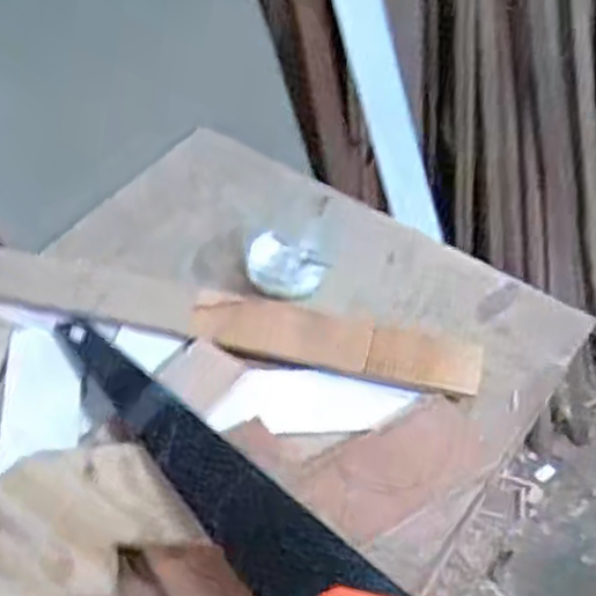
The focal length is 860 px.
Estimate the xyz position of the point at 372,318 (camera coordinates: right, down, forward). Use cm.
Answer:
(7.6, 2.2, 87.8)

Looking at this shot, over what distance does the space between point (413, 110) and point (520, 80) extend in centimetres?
24.3

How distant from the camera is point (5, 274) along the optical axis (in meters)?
0.921

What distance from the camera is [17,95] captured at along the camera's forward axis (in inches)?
47.39

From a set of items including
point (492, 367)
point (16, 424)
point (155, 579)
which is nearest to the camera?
point (155, 579)

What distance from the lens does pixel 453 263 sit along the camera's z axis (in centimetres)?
94.7

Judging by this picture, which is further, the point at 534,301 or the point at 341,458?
the point at 534,301

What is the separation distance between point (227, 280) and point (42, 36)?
456mm

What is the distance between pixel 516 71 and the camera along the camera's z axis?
158.1 centimetres

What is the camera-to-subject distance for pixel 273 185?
1040mm

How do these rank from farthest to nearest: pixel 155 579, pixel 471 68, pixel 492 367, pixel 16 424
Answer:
1. pixel 471 68
2. pixel 492 367
3. pixel 16 424
4. pixel 155 579

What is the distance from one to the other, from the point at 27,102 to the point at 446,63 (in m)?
0.686

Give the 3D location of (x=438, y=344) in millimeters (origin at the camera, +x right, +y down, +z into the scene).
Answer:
(144, 48, 874)

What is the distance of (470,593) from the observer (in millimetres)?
1531

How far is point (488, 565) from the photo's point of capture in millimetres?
1560

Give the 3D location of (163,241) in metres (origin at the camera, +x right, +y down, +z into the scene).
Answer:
(-0.158, -0.066, 1.030)

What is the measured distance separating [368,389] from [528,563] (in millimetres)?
901

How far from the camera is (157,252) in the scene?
1.027 m

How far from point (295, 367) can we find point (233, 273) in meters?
0.130

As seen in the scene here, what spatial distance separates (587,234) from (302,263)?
1.460 m

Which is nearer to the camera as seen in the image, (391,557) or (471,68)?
(391,557)

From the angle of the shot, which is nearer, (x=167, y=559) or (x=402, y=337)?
(x=167, y=559)

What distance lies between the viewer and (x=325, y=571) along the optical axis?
682 mm
